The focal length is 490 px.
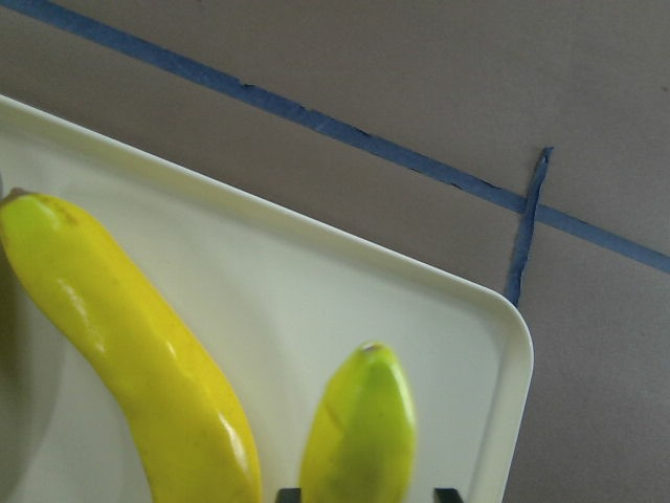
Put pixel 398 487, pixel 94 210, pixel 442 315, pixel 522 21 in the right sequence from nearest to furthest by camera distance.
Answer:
pixel 398 487
pixel 94 210
pixel 442 315
pixel 522 21

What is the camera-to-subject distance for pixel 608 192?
28.6cm

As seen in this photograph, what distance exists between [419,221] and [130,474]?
17.4 cm

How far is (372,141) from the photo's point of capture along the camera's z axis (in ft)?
0.81

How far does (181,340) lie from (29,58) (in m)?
0.14

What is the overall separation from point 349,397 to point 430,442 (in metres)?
0.10

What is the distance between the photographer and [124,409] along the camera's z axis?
17.4cm

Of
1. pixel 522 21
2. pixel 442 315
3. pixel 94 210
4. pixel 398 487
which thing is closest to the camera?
pixel 398 487

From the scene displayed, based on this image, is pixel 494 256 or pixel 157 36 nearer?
pixel 157 36

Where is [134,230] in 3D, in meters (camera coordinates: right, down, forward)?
(-0.087, -0.010, 0.210)

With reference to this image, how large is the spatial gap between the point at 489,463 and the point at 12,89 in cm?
27.7

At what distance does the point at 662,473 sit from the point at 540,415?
0.09 metres

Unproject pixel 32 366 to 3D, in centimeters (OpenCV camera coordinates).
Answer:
(-12.1, 4.5, 19.5)

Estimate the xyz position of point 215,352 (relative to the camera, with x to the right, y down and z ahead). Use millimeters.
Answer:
(-53, 43, 215)

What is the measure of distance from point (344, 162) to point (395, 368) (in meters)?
0.11

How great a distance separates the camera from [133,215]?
0.690 feet

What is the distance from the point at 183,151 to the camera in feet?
0.72

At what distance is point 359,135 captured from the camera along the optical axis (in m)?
0.24

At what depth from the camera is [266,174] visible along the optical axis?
0.754ft

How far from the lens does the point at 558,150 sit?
279 millimetres

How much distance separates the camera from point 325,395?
17.8cm

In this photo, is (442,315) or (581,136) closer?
(442,315)

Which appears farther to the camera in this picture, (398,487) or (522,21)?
(522,21)
